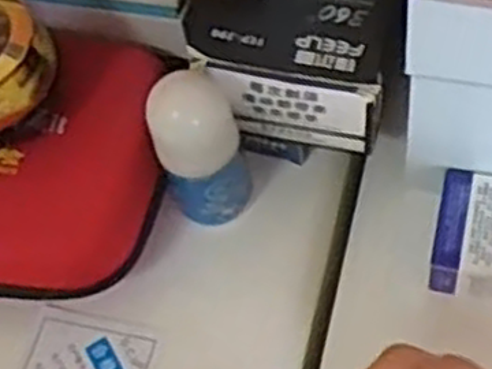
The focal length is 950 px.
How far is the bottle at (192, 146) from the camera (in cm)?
43.9
